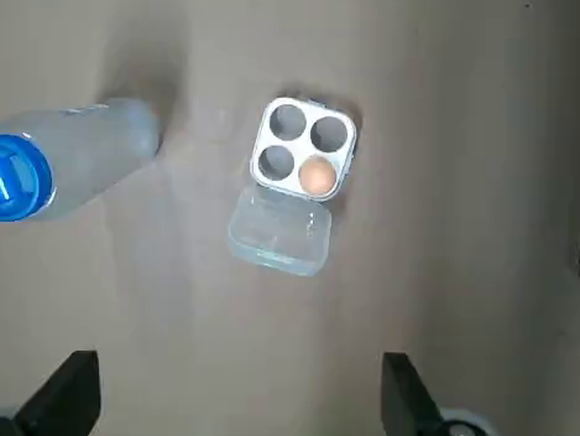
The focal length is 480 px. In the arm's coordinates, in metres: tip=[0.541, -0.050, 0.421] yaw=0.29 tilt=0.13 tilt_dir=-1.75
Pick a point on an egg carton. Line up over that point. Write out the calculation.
Egg carton: at (298, 129)
Where the gripper would land: (289, 163)
Offset right in the image ≈ 0.010 m
Offset up in the image ≈ 0.038 m
Image right, in the arm's axes = (cos(yaw), sin(yaw)) = (cos(0.29), sin(0.29)) = (0.958, 0.286)
Image up, in the arm's axes = (-sin(yaw), cos(yaw)) = (-0.286, 0.958)
Move = offset right · image right + offset up · image up = 0.010 · (0.958, 0.286) + 0.038 · (-0.286, 0.958) = (-0.001, 0.039) m
New position = tip + move = (0.541, -0.050) + (-0.001, 0.039) = (0.540, -0.011) m
Length of the move = √((-0.001)² + 0.039²) = 0.039 m
Lined up before the move (within 0.02 m)? 0.039 ≥ 0.02, so no
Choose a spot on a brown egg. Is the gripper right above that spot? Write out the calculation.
Brown egg: at (318, 175)
Where the gripper would land: (289, 163)
Offset right in the image ≈ 0.032 m
Offset up in the image ≈ -0.008 m
Image right, in the arm's axes = (cos(yaw), sin(yaw)) = (cos(0.29), sin(0.29)) = (0.958, 0.286)
Image up, in the arm's axes = (-sin(yaw), cos(yaw)) = (-0.286, 0.958)
Move = offset right · image right + offset up · image up = 0.032 · (0.958, 0.286) + (-0.008) · (-0.286, 0.958) = (0.033, 0.001) m
New position = tip + move = (0.541, -0.050) + (0.033, 0.001) = (0.574, -0.049) m
Length of the move = √(0.033² + 0.001²) = 0.033 m
Lined up (within 0.02 m)? 0.033 ≥ 0.02, so no
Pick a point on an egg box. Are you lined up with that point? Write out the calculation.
Egg box: at (280, 224)
Where the gripper would land: (289, 163)
Offset right in the image ≈ -0.007 m
Offset up in the image ≈ -0.059 m
Image right, in the arm's axes = (cos(yaw), sin(yaw)) = (cos(0.29), sin(0.29)) = (0.958, 0.286)
Image up, in the arm's axes = (-sin(yaw), cos(yaw)) = (-0.286, 0.958)
Move = offset right · image right + offset up · image up = -0.007 · (0.958, 0.286) + (-0.059) · (-0.286, 0.958) = (0.010, -0.059) m
New position = tip + move = (0.541, -0.050) + (0.010, -0.059) = (0.551, -0.109) m
Length of the move = √(0.010² + (-0.059)²) = 0.060 m
Lined up (within 0.02 m)? 0.060 ≥ 0.02, so no
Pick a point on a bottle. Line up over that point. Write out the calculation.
Bottle: at (40, 162)
Where the gripper would land: (289, 163)
Offset right in the image ≈ -0.172 m
Offset up in the image ≈ 0.033 m
Image right, in the arm's axes = (cos(yaw), sin(yaw)) = (cos(0.29), sin(0.29)) = (0.958, 0.286)
Image up, in the arm's axes = (-sin(yaw), cos(yaw)) = (-0.286, 0.958)
Move = offset right · image right + offset up · image up = -0.172 · (0.958, 0.286) + 0.033 · (-0.286, 0.958) = (-0.174, -0.018) m
New position = tip + move = (0.541, -0.050) + (-0.174, -0.018) = (0.367, -0.068) m
Length of the move = √((-0.174)² + (-0.018)²) = 0.175 m
Lined up before the move (within 0.02 m)? 0.175 ≥ 0.02, so no
